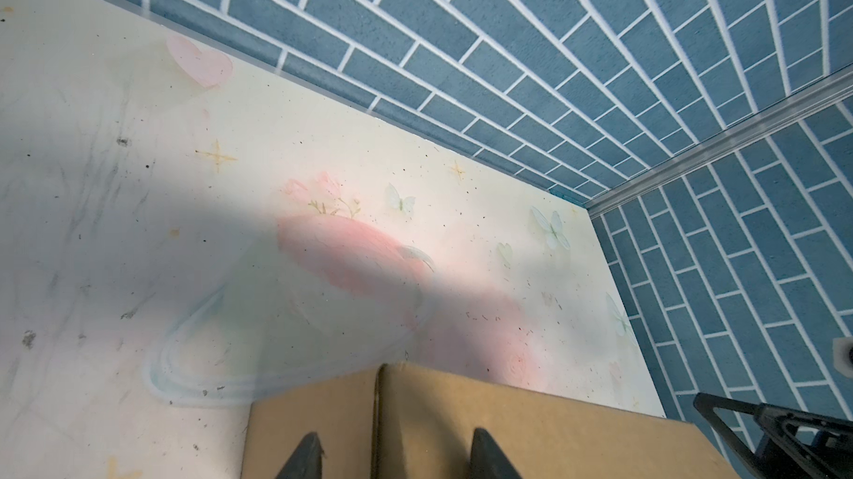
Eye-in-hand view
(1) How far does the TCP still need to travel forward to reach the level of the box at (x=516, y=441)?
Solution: roughly 1.2 centimetres
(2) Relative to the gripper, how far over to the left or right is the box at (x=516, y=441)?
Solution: right by 4.5 centimetres
